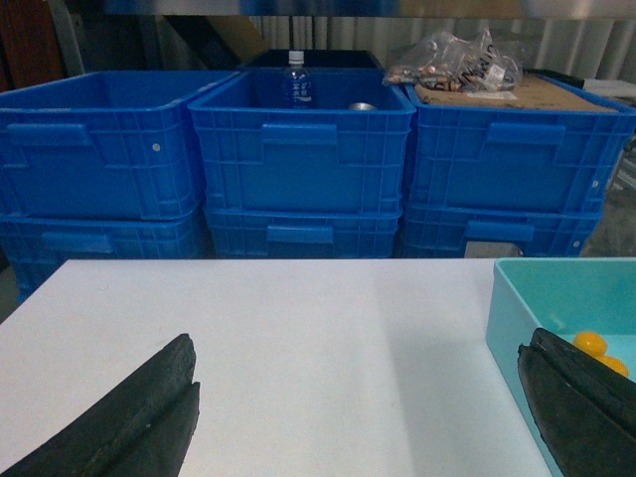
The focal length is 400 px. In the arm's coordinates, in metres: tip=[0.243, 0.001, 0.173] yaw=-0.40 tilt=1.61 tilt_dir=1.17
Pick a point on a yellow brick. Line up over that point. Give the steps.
Yellow brick: at (593, 345)
Where the gripper would land: below the picture
Offset right in the picture: about 0.235 m
Offset up in the picture: about 0.201 m
Picture right, in the arm's axes = (cos(yaw), sin(yaw)) = (cos(-0.40), sin(-0.40)) = (0.921, -0.389)
Picture up, in the arm's axes = (-sin(yaw), cos(yaw)) = (0.389, 0.921)
Move = offset right * picture right + offset up * picture up = 0.235 * (0.921, -0.389) + 0.201 * (0.389, 0.921) = (0.295, 0.094) m
New position = tip + move = (0.243, 0.001) + (0.295, 0.094) = (0.538, 0.095) m
Length of the move = sqrt(0.295^2 + 0.094^2) = 0.310 m
Already lined up (within 0.02 m)? 0.310 >= 0.02, so no
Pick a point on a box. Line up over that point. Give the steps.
Box: at (512, 308)
Where the gripper would land: below the picture
Offset right in the picture: about 0.163 m
Offset up in the picture: about 0.222 m
Picture right, in the arm's axes = (cos(yaw), sin(yaw)) = (cos(-0.40), sin(-0.40)) = (0.921, -0.389)
Picture up, in the arm's axes = (-sin(yaw), cos(yaw)) = (0.389, 0.921)
Move = offset right * picture right + offset up * picture up = 0.163 * (0.921, -0.389) + 0.222 * (0.389, 0.921) = (0.236, 0.141) m
New position = tip + move = (0.243, 0.001) + (0.236, 0.141) = (0.479, 0.142) m
Length of the move = sqrt(0.236^2 + 0.141^2) = 0.275 m
Already lined up (within 0.02 m)? 0.275 >= 0.02, so no
